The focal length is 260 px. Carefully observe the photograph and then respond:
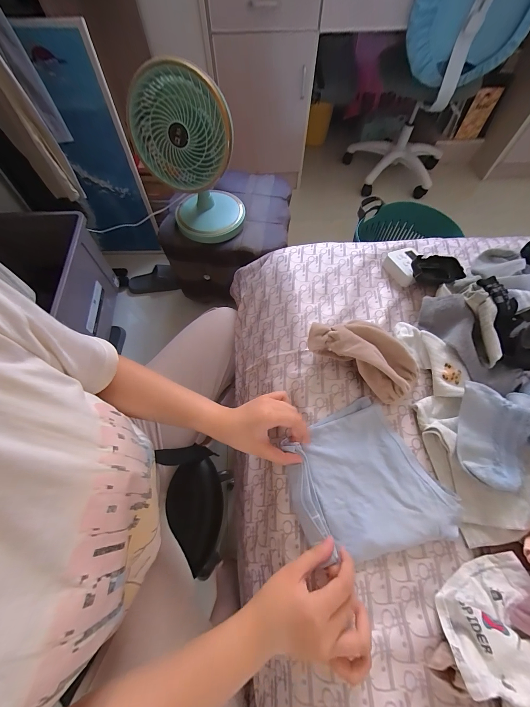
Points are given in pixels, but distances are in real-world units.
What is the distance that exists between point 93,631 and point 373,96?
7.265 ft

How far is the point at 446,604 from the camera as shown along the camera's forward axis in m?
0.298

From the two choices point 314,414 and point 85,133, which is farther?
point 85,133

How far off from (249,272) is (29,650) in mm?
591

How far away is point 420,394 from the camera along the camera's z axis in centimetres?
41.7

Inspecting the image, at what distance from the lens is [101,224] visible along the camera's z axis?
1112mm

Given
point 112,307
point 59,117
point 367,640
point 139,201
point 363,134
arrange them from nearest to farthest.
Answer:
1. point 367,640
2. point 59,117
3. point 139,201
4. point 112,307
5. point 363,134

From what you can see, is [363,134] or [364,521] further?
[363,134]

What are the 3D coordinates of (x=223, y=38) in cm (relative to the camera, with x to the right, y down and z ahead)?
(-15.3, -117.4, 97.3)

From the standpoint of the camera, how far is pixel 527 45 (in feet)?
3.818

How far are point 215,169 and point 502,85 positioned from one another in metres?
1.652

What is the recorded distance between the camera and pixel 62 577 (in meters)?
0.200

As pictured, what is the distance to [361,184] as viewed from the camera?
1.434 m

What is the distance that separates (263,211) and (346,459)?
80.7cm

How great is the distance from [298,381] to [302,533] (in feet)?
0.696

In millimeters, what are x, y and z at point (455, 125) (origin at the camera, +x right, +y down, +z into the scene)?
(989, -1187, 1360)

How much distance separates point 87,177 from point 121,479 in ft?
3.703

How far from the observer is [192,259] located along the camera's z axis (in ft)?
2.744

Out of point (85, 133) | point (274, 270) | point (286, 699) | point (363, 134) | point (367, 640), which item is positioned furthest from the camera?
point (363, 134)

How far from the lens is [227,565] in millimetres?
709

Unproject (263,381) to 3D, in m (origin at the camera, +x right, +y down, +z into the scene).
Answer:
(-0.003, 0.051, 0.474)

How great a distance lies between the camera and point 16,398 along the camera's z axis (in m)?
0.198
